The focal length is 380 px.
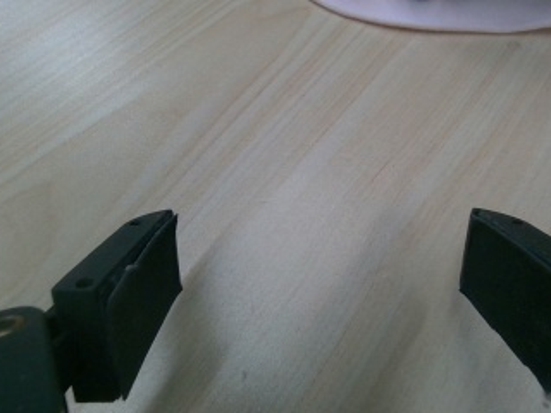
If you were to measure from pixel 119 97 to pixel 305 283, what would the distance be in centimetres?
10.4

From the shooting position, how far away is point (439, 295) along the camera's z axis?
113 millimetres

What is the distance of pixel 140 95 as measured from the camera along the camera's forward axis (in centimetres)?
15.0

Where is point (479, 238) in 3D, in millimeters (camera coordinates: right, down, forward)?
(47, 7, 85)

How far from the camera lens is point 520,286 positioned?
2.88 inches

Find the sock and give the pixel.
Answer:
(477, 14)

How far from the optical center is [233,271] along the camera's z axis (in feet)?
0.384

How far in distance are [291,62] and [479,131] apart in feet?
0.262

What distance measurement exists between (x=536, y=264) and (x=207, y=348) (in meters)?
0.084

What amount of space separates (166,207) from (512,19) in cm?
17.6

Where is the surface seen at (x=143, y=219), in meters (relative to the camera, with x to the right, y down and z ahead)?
(-0.030, 0.003, 0.087)

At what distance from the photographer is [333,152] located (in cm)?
13.7

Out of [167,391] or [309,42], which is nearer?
[167,391]

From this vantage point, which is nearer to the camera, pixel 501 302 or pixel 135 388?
pixel 501 302

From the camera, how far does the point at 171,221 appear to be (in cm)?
8.9

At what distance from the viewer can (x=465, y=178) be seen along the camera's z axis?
0.132 m

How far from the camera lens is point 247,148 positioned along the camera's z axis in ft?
0.452

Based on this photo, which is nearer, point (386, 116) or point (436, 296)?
point (436, 296)
